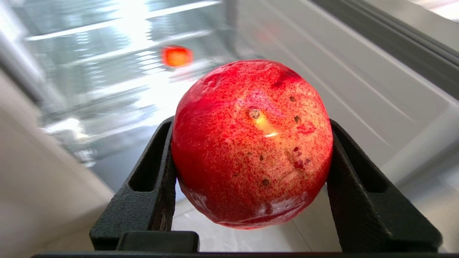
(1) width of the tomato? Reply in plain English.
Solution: Width-wise, the tomato comes in at 6.5 centimetres.
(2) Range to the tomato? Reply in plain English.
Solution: Along the camera's viewing axis, the tomato is 71.7 centimetres out.
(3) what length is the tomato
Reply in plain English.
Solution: The maximum extent of the tomato is roughly 10.1 centimetres.
